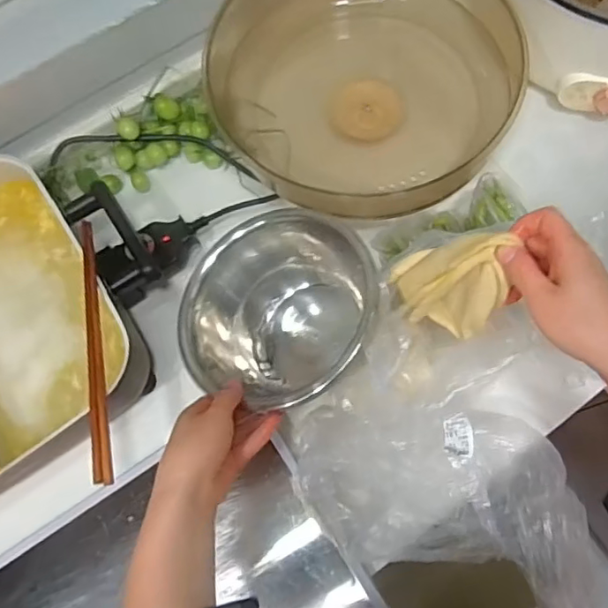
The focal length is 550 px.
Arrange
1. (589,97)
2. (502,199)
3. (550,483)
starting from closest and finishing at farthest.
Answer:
(550,483) < (502,199) < (589,97)

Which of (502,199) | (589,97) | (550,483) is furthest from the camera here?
(589,97)

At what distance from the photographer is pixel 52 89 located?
26.18 inches

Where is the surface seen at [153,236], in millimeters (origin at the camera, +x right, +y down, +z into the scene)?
(-157, -74, 631)

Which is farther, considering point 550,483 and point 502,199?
point 502,199

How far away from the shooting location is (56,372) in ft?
1.867

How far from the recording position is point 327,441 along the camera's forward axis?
531 mm

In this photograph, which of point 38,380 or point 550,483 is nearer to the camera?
point 550,483

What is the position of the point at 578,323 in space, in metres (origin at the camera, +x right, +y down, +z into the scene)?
(0.184, 0.013, 0.340)

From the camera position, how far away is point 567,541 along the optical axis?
46.3cm

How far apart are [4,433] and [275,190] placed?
355 mm

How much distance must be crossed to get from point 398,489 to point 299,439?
11.3 centimetres

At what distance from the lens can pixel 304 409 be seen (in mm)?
596

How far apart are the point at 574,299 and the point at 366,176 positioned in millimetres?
354

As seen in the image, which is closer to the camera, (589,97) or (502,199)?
(502,199)

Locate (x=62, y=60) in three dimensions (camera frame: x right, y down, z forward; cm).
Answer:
(-25.7, -26.7, 64.8)

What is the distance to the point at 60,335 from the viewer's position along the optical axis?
0.594 metres

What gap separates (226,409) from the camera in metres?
0.460

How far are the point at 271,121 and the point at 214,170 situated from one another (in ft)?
0.309

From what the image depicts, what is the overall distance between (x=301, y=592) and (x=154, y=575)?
0.211m

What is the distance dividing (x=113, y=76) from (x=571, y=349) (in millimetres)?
597

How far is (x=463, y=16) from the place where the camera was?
0.653 meters

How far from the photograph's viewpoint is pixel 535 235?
1.241 ft
